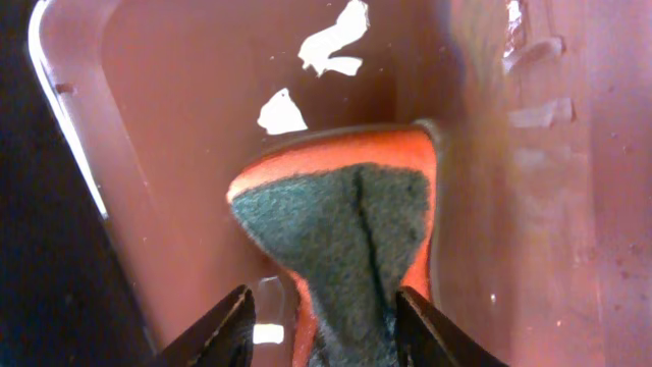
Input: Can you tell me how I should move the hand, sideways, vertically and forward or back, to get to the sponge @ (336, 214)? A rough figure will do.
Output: 0 centimeters right, 3 centimeters up, 1 centimeter back
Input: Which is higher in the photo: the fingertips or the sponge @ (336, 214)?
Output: the sponge @ (336, 214)
